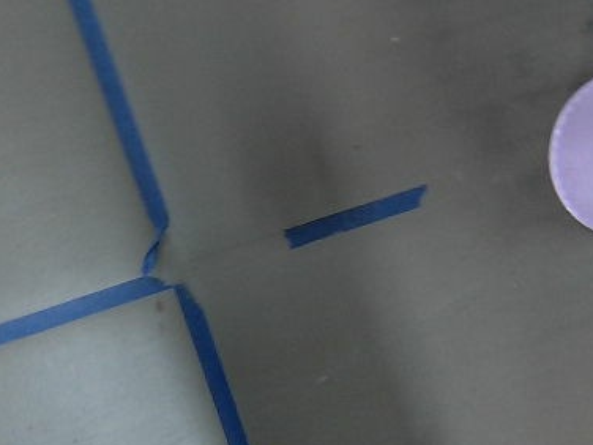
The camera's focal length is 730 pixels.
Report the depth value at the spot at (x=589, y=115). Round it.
around 34 centimetres
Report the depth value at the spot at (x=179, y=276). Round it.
around 36 centimetres
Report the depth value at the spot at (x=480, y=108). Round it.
around 36 centimetres
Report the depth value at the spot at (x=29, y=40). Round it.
around 34 centimetres
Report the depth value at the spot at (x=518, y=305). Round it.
around 38 centimetres
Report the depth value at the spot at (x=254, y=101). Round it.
around 35 centimetres
